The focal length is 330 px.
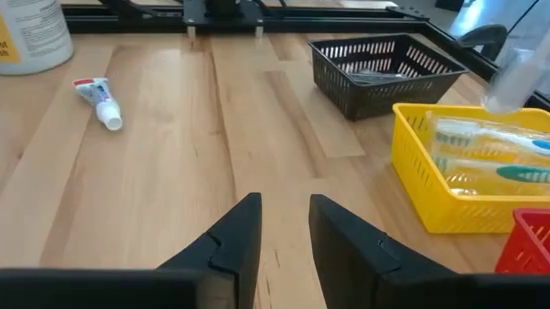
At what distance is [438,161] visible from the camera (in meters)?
0.294

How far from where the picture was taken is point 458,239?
0.855 feet

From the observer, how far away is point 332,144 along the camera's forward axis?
333mm

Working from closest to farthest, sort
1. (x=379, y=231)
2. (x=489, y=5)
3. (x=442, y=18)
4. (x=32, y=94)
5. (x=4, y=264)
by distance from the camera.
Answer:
(x=379, y=231) → (x=4, y=264) → (x=32, y=94) → (x=442, y=18) → (x=489, y=5)

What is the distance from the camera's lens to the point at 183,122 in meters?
0.334

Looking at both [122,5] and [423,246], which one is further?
[122,5]

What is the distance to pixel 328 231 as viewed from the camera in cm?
8.6

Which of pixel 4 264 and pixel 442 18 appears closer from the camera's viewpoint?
pixel 4 264

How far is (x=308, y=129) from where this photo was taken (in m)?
0.348

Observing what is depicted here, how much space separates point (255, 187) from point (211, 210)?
0.143 feet

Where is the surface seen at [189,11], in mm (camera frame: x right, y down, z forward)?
(-136, -226, 502)

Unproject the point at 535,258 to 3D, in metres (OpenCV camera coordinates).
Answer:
(0.153, 0.061, 0.196)

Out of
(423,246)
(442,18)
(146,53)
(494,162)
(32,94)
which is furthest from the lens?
(442,18)

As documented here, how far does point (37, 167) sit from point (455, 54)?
0.583 metres

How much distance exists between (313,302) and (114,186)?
0.586 feet

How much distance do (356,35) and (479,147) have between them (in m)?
0.351

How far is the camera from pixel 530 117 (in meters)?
0.310

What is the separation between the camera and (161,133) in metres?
0.317

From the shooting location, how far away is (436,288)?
4.5cm

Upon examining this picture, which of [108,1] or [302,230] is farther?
[108,1]

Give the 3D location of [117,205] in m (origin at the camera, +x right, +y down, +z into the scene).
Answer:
(-0.123, 0.040, 0.248)

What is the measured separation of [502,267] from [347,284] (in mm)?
213

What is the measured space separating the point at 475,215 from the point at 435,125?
0.088 m
